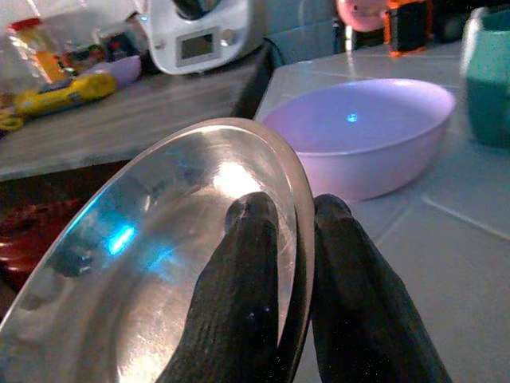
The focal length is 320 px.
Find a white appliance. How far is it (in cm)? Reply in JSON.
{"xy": [195, 35], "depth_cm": 78.1}
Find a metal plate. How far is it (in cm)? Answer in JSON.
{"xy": [98, 314], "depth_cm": 16.6}
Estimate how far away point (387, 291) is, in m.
0.06
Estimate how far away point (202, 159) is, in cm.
16.4
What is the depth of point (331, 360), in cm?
6.3
